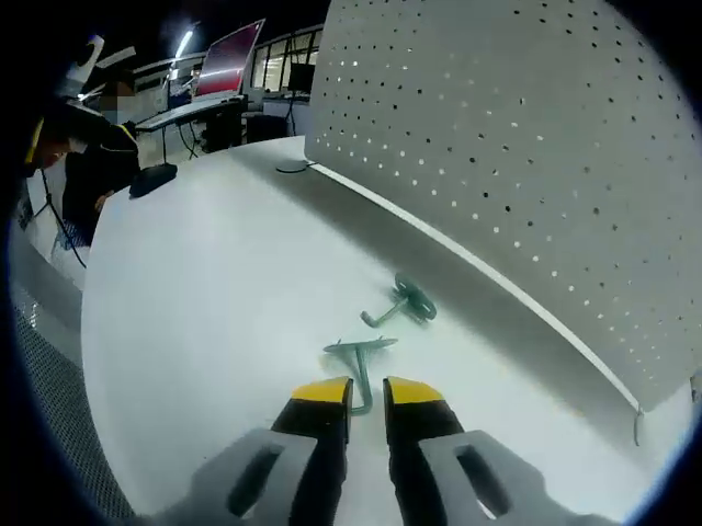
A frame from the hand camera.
Operator: Checking: how far is the spot at pixel x=506, y=320 from my camera right now?
Robot: about 18.4cm
Operator: closer to camera: the spot at pixel x=351, y=466 or the spot at pixel x=316, y=76?
Robot: the spot at pixel x=351, y=466
Operator: Seen from the camera, which is farther off, the spot at pixel x=205, y=191 or the spot at pixel x=444, y=179?
Robot: the spot at pixel x=205, y=191
Operator: distance the spot at pixel x=205, y=191 and the spot at pixel x=497, y=282
Robot: about 39.0cm
Operator: nearer the camera? the spot at pixel x=497, y=282 or the spot at pixel x=222, y=407
Robot: the spot at pixel x=222, y=407
Operator: need distance the spot at pixel x=444, y=179 to the spot at pixel x=316, y=76
Robot: about 25.7cm
